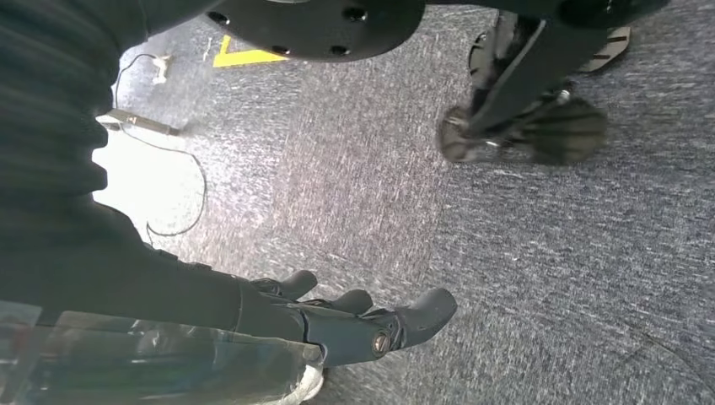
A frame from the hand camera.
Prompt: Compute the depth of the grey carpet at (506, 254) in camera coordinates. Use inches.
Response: Roughly 22.6 inches from the viewpoint.

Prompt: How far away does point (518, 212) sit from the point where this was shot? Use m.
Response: Maybe 0.574 meters.

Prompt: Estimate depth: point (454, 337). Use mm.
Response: Roughly 601 millimeters.

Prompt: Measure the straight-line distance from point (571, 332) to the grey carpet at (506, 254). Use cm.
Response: Roughly 13.8 centimeters in a straight line.

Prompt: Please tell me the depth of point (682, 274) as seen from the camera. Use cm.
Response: Depth: 44.4 centimeters.

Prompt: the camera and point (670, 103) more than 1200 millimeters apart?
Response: nope

